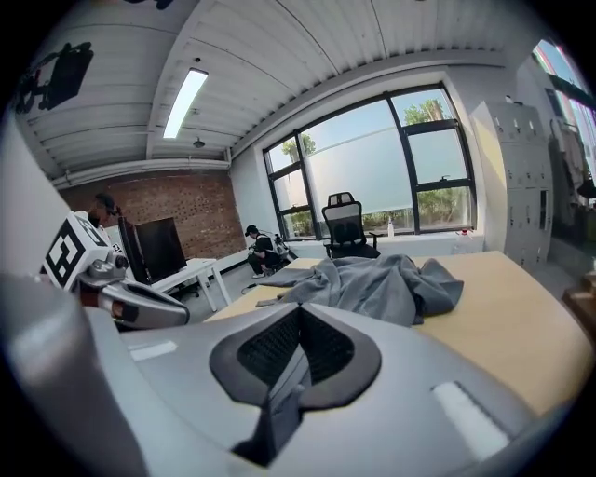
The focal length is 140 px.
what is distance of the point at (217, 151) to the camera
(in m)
approx. 2.7 m
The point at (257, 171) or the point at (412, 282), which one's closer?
the point at (412, 282)
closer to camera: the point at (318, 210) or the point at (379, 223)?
the point at (379, 223)
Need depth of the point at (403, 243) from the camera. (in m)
approx. 1.6 m
